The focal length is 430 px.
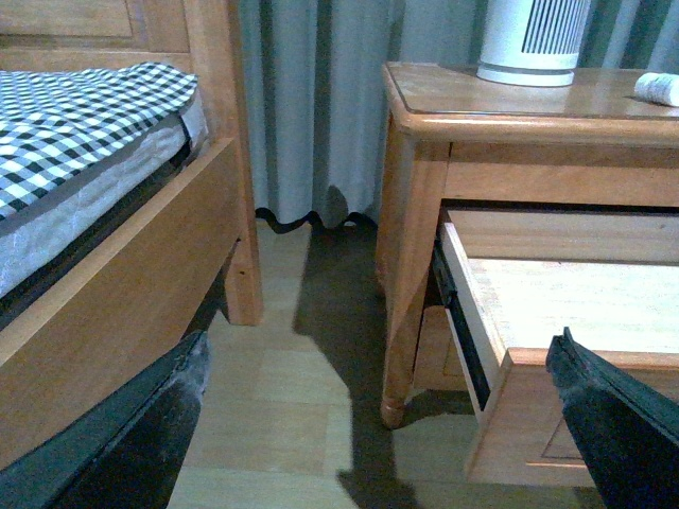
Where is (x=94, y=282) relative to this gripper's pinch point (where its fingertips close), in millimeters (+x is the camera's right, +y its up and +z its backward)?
(-189, 5, -209)

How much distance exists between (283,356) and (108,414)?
741 millimetres

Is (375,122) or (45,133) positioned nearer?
(45,133)

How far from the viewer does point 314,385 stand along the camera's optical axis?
0.732 metres

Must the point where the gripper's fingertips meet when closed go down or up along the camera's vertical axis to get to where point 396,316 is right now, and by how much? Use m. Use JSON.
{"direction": "down", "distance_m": 0.048}

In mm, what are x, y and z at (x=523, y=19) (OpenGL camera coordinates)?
(223, 291, -506)

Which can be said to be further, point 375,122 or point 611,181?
point 375,122

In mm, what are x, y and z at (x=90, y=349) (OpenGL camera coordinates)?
(-181, -65, -307)

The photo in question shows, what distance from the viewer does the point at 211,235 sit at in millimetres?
559

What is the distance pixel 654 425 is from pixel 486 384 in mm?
230

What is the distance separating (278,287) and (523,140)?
702 millimetres

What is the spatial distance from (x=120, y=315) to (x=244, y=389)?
16.28 inches

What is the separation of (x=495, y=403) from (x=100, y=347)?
0.285 m

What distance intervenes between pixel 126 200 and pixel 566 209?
1.506ft

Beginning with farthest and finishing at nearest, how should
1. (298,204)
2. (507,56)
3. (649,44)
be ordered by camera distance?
(298,204) > (649,44) > (507,56)

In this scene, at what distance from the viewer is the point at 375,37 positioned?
941 mm

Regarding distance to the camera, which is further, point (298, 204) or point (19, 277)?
point (298, 204)

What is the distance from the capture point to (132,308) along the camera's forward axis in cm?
36.4

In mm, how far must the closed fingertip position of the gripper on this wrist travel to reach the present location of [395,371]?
504

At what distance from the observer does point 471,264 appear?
1.545 feet

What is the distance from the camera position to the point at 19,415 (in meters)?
0.242

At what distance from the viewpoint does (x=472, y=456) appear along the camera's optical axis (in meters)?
0.287

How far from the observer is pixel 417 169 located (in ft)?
1.376

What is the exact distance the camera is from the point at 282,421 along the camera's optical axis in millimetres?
669

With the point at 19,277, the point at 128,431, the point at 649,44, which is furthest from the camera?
the point at 649,44

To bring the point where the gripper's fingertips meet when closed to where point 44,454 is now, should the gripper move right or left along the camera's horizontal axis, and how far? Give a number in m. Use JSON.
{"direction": "left", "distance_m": 0.053}

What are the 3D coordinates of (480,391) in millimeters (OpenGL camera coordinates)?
(98, -91, -293)
